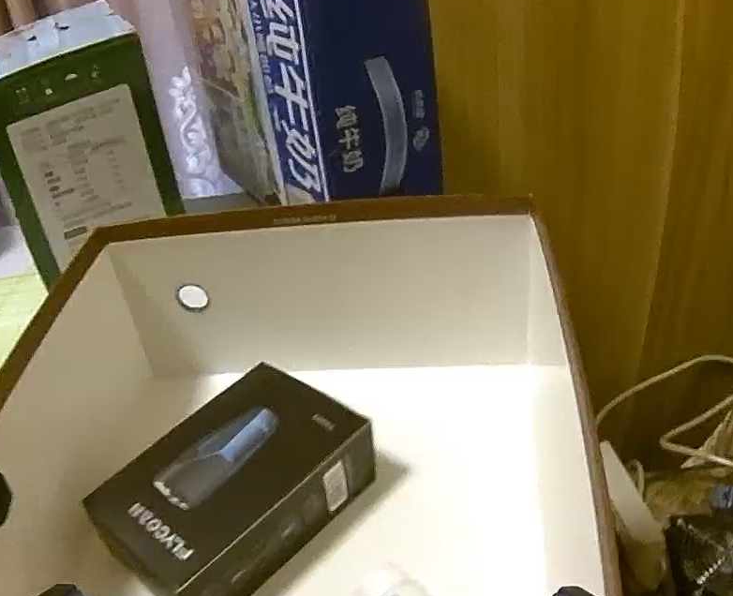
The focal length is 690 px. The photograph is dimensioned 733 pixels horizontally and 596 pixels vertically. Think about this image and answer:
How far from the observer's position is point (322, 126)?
0.431 meters

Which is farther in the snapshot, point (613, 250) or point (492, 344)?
point (613, 250)

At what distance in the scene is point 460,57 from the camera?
0.570m

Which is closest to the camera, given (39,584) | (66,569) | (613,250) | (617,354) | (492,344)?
(39,584)

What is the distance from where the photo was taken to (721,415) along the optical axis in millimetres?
748

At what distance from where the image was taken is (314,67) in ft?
1.344

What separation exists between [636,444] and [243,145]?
55.0cm

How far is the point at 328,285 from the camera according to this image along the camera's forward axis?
1.253 ft

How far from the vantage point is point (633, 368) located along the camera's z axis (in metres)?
0.757

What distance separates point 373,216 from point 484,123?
0.951ft

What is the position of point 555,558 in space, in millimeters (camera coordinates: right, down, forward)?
(83, 109, 279)

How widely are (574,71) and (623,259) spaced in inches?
8.06

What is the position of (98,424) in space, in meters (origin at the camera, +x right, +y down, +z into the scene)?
(-0.144, 0.066, 0.354)

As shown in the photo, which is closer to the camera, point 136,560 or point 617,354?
point 136,560

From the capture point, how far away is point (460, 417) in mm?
379

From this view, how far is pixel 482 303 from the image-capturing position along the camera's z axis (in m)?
0.382

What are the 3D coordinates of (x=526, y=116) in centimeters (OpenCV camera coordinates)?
(14.1, -16.4, 60.0)

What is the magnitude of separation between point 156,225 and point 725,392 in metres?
0.683

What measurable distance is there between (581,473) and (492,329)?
0.557 ft

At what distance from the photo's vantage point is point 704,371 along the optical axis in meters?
0.751

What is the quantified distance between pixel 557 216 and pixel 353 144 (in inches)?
11.17

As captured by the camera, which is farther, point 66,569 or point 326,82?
point 326,82

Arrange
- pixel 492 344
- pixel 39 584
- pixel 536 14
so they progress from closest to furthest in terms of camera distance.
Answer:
pixel 39 584
pixel 492 344
pixel 536 14
